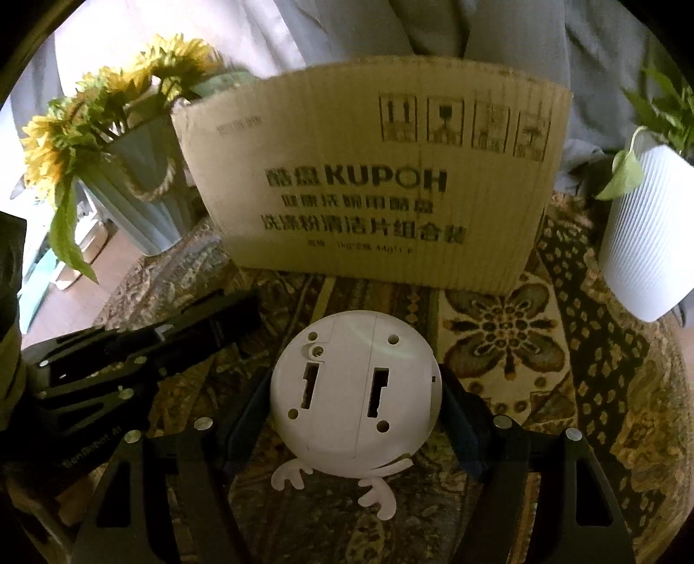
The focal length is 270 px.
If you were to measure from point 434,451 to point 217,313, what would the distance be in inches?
5.62

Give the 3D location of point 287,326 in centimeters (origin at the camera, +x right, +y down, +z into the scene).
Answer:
(-4.4, 2.0, 18.2)

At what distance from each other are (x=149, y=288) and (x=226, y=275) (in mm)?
108

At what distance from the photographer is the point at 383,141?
4.32 inches

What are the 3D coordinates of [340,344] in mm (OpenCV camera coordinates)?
(-4, 17, 100)

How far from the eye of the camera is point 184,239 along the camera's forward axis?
281 mm

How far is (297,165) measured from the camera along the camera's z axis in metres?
0.13

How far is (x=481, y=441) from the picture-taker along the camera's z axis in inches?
2.47

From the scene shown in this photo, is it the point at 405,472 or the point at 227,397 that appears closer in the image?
the point at 405,472

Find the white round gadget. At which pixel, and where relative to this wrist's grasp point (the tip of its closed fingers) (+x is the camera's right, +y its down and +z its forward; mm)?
(356, 391), offset (1, -5, -42)

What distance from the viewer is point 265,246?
192 millimetres

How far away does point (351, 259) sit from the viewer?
182 mm

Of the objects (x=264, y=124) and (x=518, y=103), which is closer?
(x=518, y=103)

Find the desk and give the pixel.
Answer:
(607, 391)

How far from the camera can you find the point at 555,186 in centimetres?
22.7

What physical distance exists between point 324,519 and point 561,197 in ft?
1.21

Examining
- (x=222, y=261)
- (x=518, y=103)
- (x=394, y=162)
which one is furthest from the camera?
(x=222, y=261)

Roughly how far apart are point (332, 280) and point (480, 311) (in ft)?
0.37

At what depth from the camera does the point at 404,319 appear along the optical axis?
0.17 m
